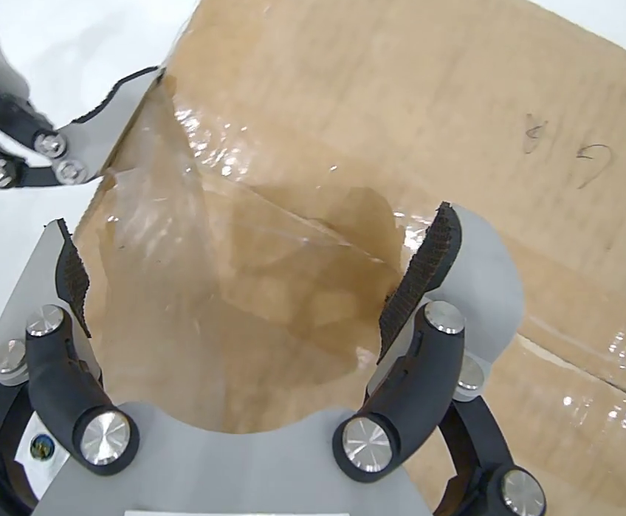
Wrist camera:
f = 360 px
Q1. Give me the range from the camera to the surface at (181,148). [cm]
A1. 13.2cm

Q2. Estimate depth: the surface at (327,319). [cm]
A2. 14.8cm

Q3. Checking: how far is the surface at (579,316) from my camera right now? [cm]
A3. 15.6cm

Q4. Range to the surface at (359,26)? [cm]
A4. 13.2cm

